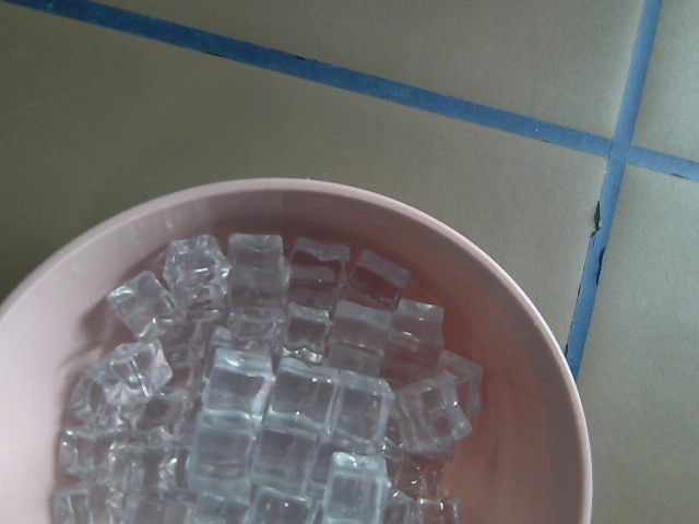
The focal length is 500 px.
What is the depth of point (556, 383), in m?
0.168
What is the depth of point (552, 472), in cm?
17.8
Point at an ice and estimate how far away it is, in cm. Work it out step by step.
Location: (144, 305)
Opposite edges: (129, 281), (164, 334)
Apparent span = √((164 − 129)² + (334 − 281)²) = 64 px
Actual span ≈ 2.4 cm
Depth = focal length × actual span ÷ apparent span = 500 × 2.4 ÷ 64 = 18.8 cm
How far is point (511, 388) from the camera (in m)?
0.193
